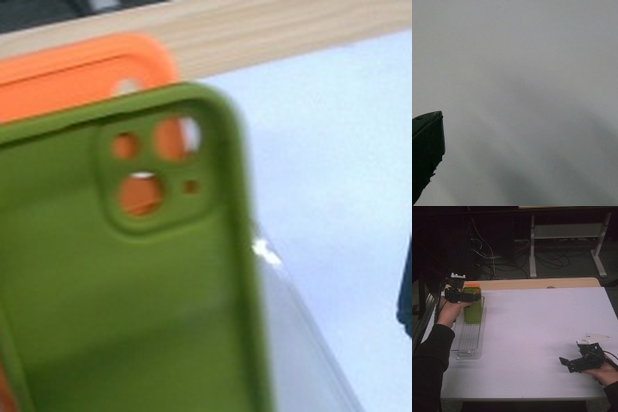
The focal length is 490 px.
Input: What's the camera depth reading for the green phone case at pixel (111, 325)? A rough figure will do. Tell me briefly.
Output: Roughly 5 in from the viewpoint.
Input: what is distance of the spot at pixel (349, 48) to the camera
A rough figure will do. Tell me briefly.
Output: The camera is 13 in from the spot at pixel (349, 48).
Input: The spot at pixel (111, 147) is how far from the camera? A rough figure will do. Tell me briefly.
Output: Estimated at 5 in.
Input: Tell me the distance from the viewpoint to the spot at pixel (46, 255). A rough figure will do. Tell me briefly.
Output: Somewhere near 5 in.
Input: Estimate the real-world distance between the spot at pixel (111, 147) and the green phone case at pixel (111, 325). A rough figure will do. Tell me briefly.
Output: roughly 2 in
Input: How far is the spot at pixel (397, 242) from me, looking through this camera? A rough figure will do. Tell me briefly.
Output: It's 10 in away.
